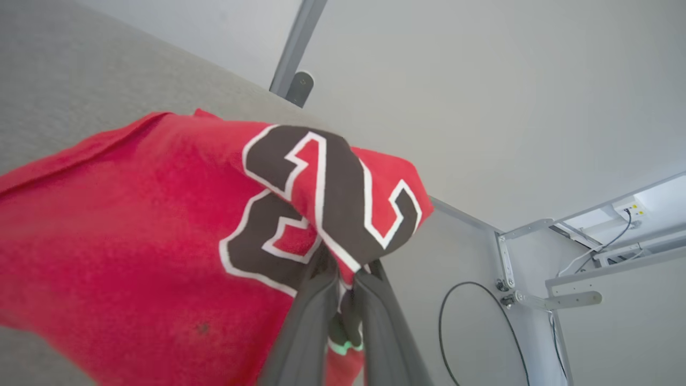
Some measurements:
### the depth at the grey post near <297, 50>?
485mm

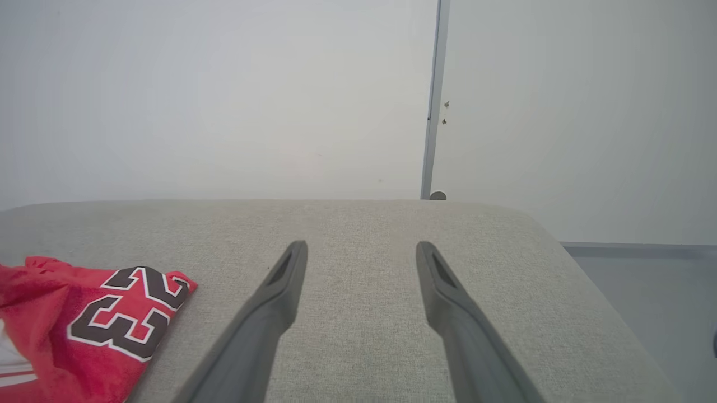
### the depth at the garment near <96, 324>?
217mm

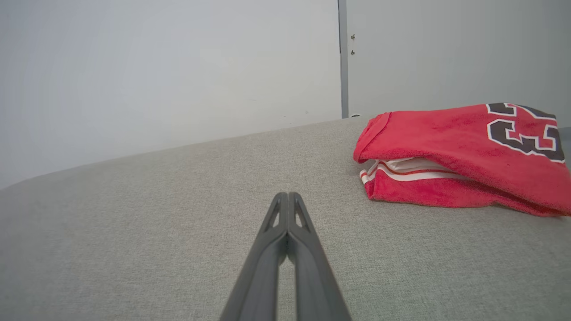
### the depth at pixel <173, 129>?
645mm

